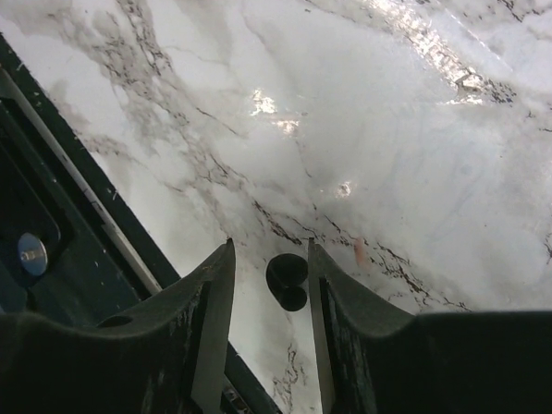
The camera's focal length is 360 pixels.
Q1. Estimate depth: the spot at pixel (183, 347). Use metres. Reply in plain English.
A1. The z-distance from the camera to the spot at pixel (183, 347) is 0.076 m.

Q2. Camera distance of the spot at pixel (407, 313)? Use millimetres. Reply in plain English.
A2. The depth of the spot at pixel (407, 313) is 78 mm.

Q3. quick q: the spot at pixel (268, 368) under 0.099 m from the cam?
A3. no

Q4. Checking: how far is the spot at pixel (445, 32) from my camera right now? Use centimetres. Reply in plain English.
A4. The camera is separated from the spot at pixel (445, 32) by 13.0 cm.

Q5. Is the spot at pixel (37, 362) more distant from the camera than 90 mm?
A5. no

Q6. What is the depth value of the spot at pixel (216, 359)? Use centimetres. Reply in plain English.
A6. The spot at pixel (216, 359) is at a depth of 11.0 cm.

